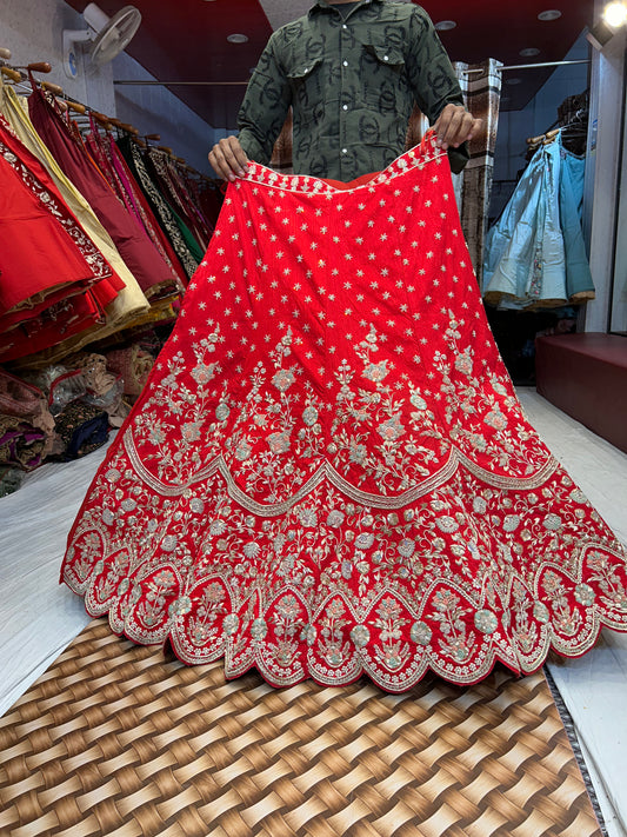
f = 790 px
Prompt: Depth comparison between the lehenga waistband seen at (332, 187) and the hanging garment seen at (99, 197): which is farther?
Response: The hanging garment is the farther one.

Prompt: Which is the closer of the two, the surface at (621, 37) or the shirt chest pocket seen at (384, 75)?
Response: The shirt chest pocket seen at (384, 75) is in front.

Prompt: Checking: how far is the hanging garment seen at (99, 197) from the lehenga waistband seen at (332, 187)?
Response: roughly 1.33 metres

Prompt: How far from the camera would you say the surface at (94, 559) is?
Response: Its depth is about 1.69 metres.

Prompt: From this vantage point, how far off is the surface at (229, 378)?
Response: 1.70 metres or so.

